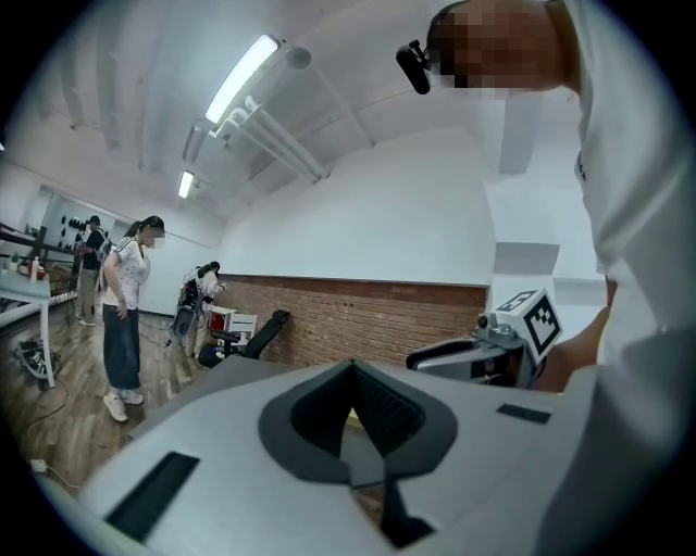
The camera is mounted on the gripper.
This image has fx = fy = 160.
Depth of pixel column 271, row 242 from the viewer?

2.32 metres

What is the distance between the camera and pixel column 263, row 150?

1.92 metres

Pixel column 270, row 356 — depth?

2.01 metres

